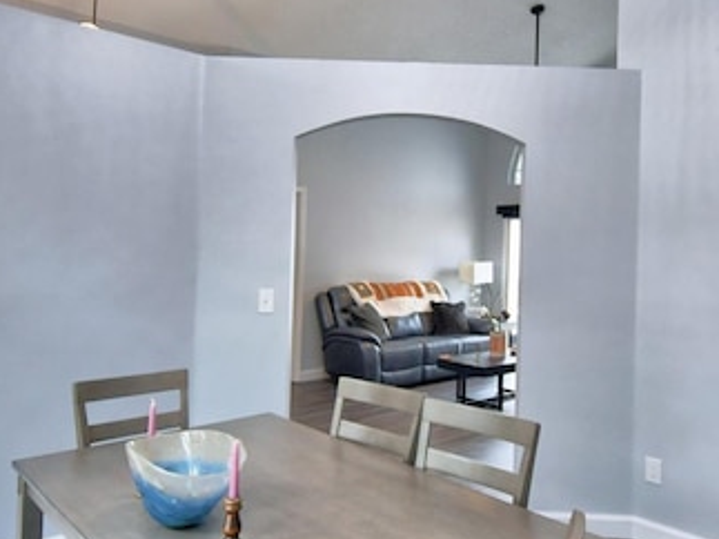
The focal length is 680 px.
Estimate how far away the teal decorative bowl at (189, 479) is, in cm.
145.8
